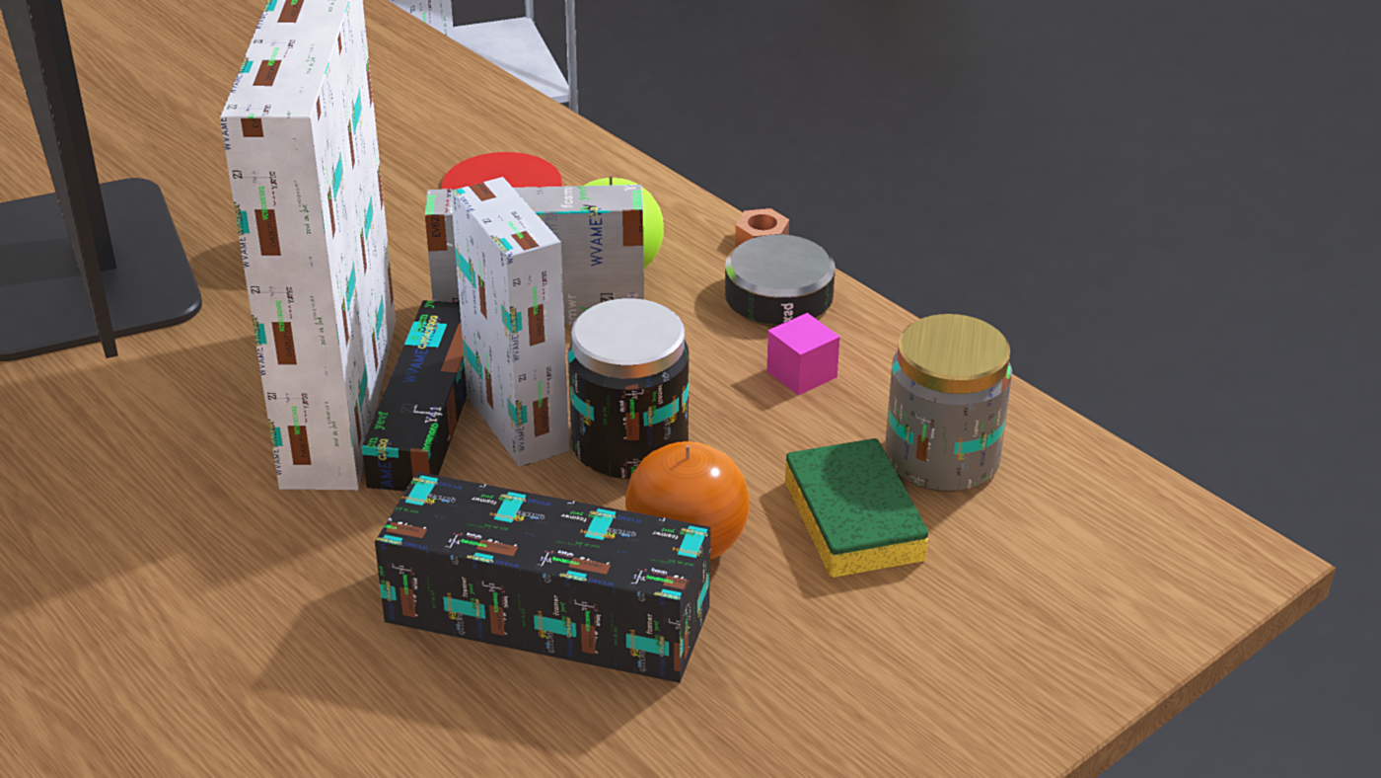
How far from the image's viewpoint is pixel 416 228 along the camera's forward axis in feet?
5.260

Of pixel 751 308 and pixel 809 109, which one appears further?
pixel 809 109

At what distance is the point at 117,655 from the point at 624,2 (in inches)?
92.50

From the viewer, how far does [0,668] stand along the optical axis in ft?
3.938

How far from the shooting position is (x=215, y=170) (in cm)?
167.5

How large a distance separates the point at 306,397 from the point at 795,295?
0.390 meters

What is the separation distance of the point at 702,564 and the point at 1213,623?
0.331m

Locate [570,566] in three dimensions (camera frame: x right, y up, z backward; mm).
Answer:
(-72, -107, -1175)

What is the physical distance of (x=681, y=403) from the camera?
1.328 meters

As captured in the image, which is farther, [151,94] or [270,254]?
[151,94]

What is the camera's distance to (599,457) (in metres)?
1.336

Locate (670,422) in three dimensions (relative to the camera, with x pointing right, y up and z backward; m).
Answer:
(-0.014, -0.023, -1.326)

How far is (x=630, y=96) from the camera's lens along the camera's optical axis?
312.3 cm

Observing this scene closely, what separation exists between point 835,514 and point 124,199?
702 millimetres

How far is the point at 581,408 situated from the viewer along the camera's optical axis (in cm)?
132.3

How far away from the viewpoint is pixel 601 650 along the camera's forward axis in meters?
1.194

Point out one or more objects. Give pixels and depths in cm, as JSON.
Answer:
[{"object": "can", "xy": [778, 279], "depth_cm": 148.4}, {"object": "box", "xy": [512, 319], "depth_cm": 128.2}]
